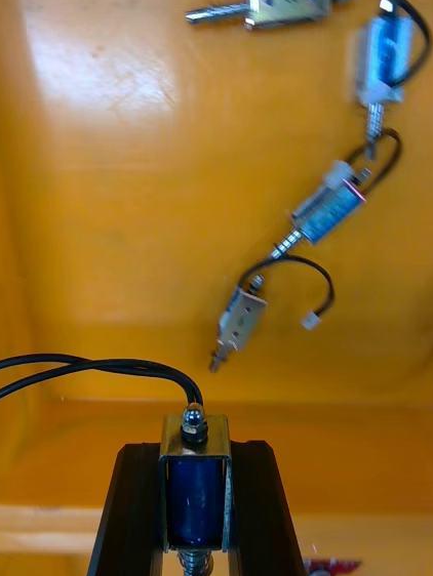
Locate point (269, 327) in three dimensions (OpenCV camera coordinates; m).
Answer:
(0.028, 0.021, 0.217)

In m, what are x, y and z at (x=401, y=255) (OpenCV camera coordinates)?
(0.090, -0.016, 0.200)

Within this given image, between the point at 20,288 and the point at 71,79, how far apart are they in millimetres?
105

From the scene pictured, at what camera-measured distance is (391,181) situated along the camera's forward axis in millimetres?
185

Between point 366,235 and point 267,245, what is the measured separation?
0.048 metres

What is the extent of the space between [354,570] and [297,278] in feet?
0.761

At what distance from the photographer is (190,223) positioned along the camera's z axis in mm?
193

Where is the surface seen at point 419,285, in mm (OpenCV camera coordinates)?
(102, -2, 207)

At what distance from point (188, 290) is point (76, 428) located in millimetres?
99

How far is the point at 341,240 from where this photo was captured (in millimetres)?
197

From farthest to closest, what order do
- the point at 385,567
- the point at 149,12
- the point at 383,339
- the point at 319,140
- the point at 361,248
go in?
the point at 385,567 > the point at 383,339 > the point at 361,248 > the point at 319,140 > the point at 149,12

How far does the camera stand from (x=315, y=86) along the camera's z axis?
0.550ft

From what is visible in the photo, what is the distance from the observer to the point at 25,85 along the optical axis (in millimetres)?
166

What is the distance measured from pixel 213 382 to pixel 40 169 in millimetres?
144

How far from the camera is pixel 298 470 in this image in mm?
201

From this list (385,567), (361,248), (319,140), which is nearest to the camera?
(319,140)

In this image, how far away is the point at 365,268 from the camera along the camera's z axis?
20.3 centimetres

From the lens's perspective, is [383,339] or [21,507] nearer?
[21,507]

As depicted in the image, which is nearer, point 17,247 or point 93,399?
point 17,247

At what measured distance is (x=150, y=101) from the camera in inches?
6.68

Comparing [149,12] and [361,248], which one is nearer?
[149,12]

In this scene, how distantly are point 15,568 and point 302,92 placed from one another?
0.968 ft

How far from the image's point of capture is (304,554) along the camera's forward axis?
192 millimetres
